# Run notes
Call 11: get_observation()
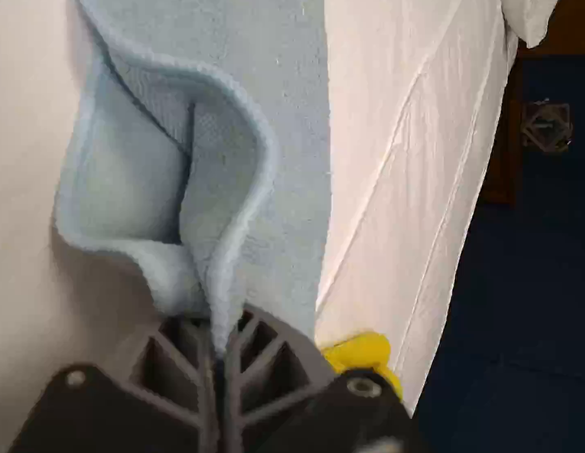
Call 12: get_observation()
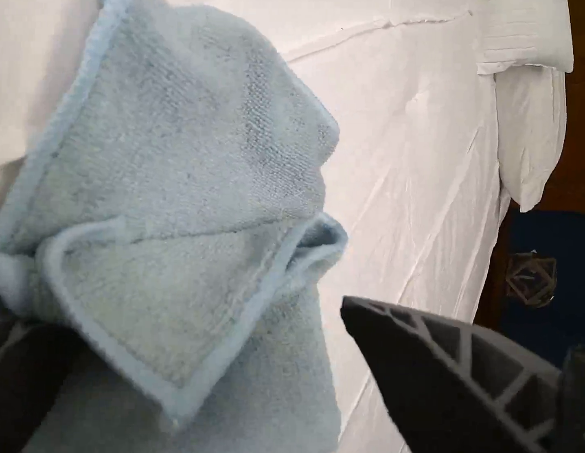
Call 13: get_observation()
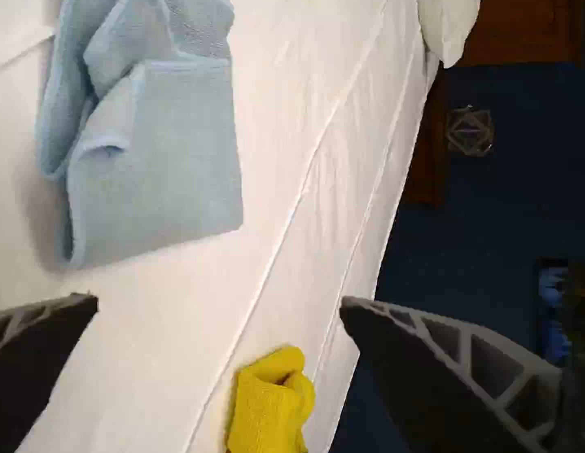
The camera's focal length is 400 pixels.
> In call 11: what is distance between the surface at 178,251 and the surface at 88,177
~32 millimetres
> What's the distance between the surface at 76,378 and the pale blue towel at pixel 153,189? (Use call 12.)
~53 millimetres
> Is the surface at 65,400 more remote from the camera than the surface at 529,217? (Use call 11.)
No
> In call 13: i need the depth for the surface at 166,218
~208 millimetres
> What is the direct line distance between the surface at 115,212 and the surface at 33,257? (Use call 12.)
~22 millimetres
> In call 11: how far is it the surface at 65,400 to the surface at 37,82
~73 millimetres
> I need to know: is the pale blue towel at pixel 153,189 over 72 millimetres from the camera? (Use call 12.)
Yes
